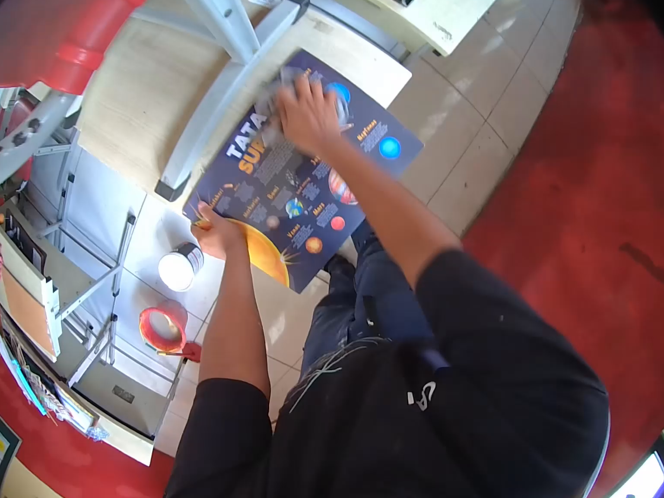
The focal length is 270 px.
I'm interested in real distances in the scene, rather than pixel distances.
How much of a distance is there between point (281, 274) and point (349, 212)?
0.611 ft

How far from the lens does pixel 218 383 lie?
0.860 ft

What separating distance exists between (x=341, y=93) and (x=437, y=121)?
8.823 feet

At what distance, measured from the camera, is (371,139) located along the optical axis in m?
0.461

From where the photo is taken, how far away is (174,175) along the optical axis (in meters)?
0.405

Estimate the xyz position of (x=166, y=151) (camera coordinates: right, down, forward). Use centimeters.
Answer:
(-33.1, -20.0, 43.2)

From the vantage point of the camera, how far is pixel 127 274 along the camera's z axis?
1182mm

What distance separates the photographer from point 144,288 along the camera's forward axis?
3.967 ft

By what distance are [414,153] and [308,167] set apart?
20.5 cm

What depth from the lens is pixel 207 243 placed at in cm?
46.5

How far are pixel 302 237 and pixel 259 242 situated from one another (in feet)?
0.280

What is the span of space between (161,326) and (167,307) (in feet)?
0.391

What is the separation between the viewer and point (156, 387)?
1387mm

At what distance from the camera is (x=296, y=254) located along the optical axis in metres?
0.532

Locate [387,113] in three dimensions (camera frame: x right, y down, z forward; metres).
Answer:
(0.106, -0.254, 0.443)

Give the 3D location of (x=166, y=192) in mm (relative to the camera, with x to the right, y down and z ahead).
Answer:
(-302, -106, 410)

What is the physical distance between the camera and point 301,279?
0.540m

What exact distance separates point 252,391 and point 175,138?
0.477 metres
